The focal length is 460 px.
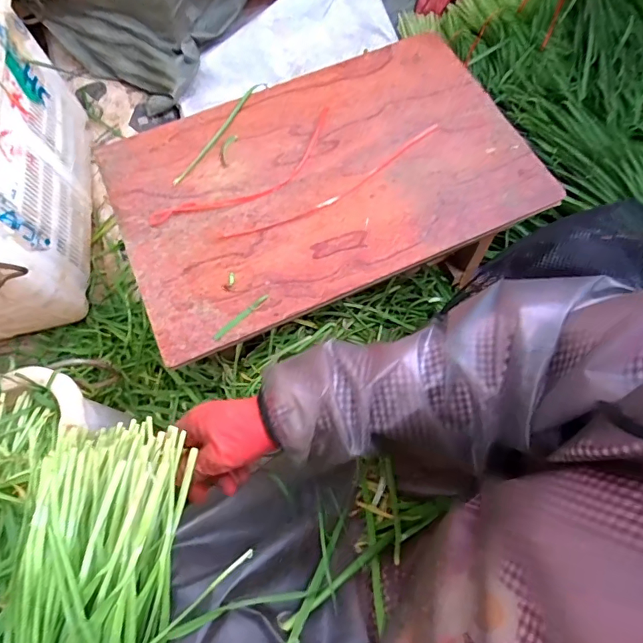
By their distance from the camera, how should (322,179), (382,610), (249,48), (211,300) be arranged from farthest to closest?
(249,48) > (322,179) > (211,300) > (382,610)

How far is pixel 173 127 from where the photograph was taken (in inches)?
28.75

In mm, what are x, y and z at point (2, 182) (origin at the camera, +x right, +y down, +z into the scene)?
(-564, -245, 807)

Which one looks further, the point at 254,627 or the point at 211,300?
the point at 211,300

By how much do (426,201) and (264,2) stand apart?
1.125 m

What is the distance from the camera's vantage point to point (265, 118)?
0.743m

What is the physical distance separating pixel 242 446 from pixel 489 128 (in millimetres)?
613

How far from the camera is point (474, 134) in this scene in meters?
0.714

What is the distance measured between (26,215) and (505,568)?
3.137 ft

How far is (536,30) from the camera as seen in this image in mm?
1160

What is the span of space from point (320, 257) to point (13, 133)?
0.704m

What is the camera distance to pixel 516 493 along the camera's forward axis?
1.014ft

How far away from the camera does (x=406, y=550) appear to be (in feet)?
1.521

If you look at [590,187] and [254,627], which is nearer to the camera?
[254,627]

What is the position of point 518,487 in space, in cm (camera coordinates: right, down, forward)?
(13.3, 11.2, 31.4)

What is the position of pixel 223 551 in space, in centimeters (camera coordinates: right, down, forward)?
(-9.1, 21.3, 42.6)

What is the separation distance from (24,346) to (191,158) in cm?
64.3

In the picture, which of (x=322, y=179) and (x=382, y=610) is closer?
(x=382, y=610)

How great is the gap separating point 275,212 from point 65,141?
738 mm

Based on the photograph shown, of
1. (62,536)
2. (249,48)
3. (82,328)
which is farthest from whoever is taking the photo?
(249,48)

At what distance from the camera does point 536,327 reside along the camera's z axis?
335mm

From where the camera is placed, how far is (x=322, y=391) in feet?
1.242

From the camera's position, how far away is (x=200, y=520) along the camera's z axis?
441 mm
